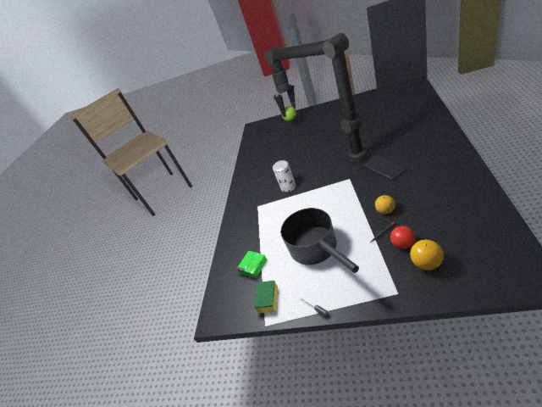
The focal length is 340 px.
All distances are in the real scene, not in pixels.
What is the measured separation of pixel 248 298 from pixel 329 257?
0.290m

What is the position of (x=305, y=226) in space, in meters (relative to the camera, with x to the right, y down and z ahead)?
(0.122, 0.083, 1.204)

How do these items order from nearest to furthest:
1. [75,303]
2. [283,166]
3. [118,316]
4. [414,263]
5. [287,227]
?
1. [414,263]
2. [287,227]
3. [283,166]
4. [118,316]
5. [75,303]

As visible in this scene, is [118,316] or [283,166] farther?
[118,316]

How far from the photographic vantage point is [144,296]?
210.1 centimetres

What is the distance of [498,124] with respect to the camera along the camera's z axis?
2.209 m

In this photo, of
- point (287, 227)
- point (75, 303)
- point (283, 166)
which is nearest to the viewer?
point (287, 227)

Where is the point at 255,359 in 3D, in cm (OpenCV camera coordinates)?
(-7.3, 72.6, 157.3)

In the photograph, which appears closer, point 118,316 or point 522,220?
point 522,220

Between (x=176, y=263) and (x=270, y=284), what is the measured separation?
4.411 ft

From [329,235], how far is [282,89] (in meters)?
0.832

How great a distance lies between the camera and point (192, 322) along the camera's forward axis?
184.0cm

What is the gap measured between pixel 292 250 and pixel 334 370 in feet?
2.259

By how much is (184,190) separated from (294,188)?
1.677m

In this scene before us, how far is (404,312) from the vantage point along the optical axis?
0.887m

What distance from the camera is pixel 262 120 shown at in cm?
195.3

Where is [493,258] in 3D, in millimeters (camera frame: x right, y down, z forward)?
(602, 148, 917)

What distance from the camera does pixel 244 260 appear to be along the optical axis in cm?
116.1

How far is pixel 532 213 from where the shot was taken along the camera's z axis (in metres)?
1.665

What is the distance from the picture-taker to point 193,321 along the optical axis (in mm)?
1842

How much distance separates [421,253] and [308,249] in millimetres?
316

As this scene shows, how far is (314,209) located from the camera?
114.1cm
